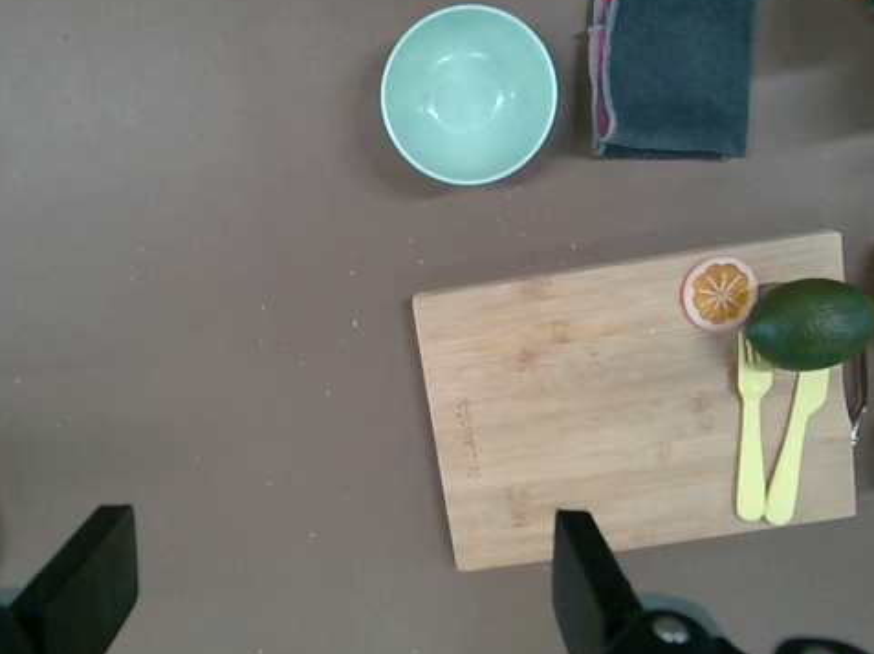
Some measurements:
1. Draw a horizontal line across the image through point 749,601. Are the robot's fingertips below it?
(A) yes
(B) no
B
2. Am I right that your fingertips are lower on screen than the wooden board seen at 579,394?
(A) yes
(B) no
A
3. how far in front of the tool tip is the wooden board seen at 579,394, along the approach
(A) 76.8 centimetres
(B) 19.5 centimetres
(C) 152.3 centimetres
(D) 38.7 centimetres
D
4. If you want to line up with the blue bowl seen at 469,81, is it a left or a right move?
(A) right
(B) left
A
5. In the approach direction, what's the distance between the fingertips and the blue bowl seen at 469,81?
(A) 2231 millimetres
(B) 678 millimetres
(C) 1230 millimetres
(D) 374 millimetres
D
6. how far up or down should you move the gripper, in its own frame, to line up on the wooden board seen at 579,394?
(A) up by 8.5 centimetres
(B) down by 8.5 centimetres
B
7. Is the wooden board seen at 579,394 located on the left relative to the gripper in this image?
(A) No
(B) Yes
A
